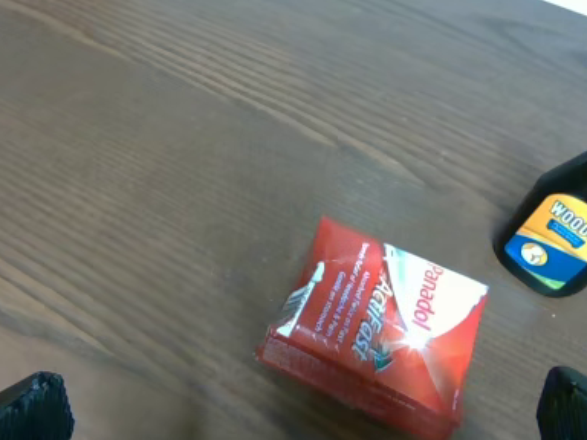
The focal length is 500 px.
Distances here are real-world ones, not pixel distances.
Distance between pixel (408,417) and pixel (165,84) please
~25.5 cm
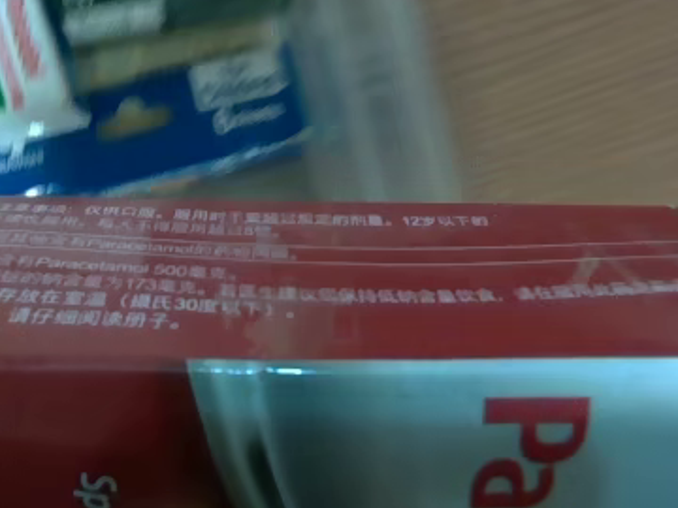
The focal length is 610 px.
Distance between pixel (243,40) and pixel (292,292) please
~14.0 cm
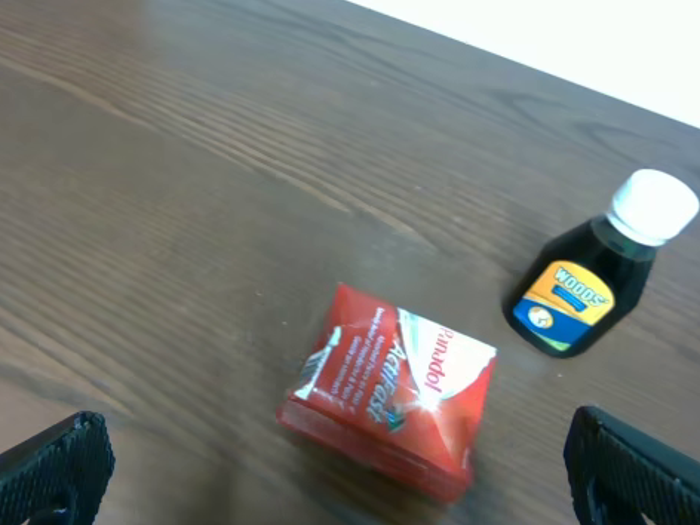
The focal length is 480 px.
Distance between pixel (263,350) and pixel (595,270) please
~16.9 cm
